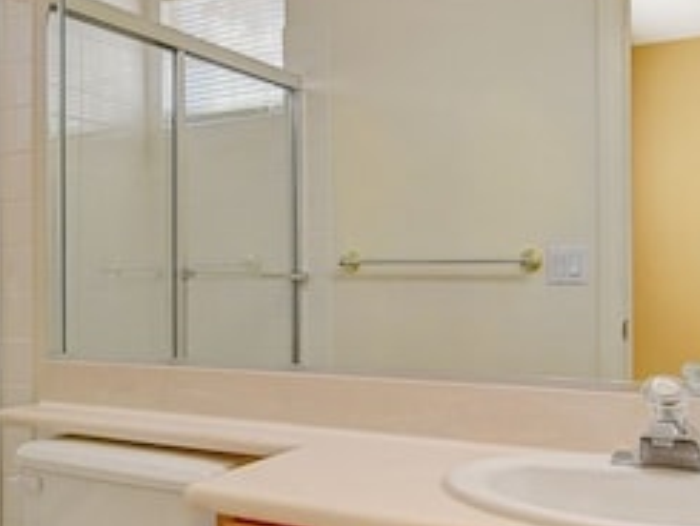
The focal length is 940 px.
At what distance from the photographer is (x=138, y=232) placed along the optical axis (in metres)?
2.11

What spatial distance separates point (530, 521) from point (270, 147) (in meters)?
1.02

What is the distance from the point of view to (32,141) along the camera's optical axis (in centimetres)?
218

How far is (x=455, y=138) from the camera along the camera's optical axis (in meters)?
1.72

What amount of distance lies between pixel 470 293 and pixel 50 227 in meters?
1.01

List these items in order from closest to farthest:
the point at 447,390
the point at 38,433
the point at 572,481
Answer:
the point at 572,481 < the point at 447,390 < the point at 38,433

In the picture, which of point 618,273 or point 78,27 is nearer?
point 618,273

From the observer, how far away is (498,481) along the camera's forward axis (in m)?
1.35

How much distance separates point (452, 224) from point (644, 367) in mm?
376

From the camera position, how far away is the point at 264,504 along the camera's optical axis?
1176 mm

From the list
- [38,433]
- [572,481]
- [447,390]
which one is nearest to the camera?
[572,481]

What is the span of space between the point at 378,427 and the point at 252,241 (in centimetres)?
47

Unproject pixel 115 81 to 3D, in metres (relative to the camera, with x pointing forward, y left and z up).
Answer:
(2.13, 0.54, 0.42)

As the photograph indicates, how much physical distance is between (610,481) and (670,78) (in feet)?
2.03

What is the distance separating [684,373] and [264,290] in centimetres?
77

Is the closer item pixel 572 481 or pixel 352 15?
pixel 572 481

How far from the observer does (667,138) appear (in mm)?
1582

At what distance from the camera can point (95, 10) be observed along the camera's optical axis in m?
2.13

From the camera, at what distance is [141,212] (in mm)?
2116

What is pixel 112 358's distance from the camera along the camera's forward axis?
2.03m

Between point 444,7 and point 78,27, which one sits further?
point 78,27

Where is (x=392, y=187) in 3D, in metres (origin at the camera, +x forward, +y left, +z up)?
(1.76, -0.07, 0.13)

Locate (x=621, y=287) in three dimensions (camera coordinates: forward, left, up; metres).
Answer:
(1.61, -0.40, -0.04)
